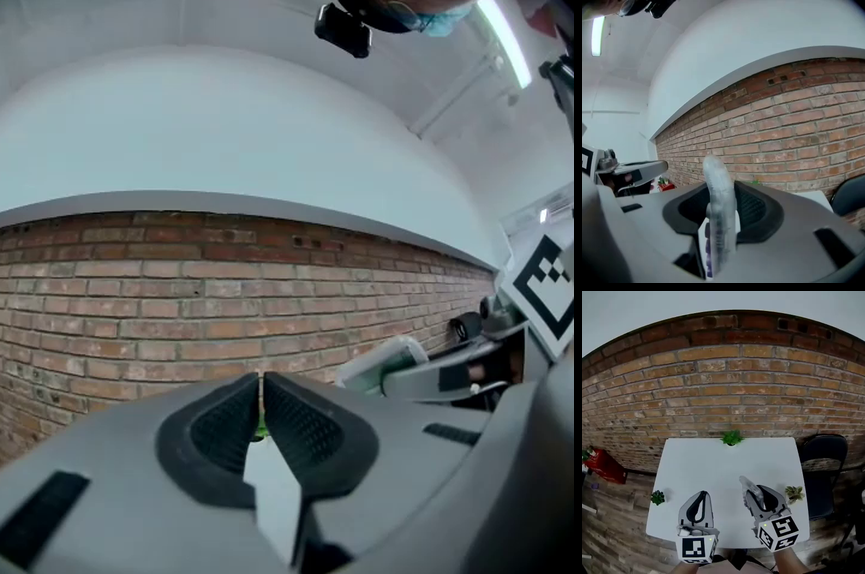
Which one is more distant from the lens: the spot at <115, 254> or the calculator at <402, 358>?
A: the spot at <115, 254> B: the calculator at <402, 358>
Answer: A
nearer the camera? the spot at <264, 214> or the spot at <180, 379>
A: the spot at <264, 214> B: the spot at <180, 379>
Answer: B
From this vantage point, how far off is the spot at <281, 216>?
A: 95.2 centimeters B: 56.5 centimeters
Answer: B
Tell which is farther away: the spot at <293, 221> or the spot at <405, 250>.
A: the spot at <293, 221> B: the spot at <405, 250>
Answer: B
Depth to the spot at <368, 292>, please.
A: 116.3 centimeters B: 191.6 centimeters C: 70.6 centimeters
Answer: C
